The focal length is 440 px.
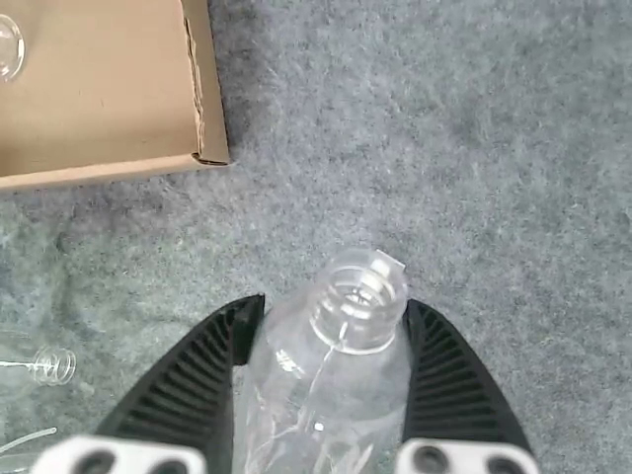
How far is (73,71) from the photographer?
0.24 meters

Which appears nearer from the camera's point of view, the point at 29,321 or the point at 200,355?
the point at 200,355

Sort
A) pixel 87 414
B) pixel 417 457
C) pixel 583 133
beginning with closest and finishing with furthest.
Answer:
pixel 417 457
pixel 583 133
pixel 87 414

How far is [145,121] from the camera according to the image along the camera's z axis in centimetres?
24.4

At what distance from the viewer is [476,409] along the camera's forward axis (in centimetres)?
8.8

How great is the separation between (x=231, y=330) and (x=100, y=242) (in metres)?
0.17

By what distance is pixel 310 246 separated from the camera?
0.802 feet

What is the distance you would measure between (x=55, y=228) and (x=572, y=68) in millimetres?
292

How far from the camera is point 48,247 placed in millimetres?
253

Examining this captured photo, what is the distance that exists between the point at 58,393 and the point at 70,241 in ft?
0.29

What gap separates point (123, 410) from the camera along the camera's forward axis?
83mm

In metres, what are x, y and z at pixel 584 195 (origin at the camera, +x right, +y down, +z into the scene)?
(0.135, -0.022, 0.234)

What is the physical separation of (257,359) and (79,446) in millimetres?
56

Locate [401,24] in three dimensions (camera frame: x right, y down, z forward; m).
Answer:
(0.040, -0.112, 0.234)

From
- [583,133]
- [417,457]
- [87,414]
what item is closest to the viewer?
[417,457]

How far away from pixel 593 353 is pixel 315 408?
0.19m

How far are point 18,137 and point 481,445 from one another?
0.28 metres

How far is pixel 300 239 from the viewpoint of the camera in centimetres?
24.5

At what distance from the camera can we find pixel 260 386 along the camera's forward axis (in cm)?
12.4

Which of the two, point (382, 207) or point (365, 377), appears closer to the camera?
point (365, 377)

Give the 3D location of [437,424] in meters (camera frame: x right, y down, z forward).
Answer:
(0.022, 0.036, 0.086)

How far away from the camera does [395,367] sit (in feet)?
0.39

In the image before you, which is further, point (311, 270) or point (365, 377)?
point (311, 270)
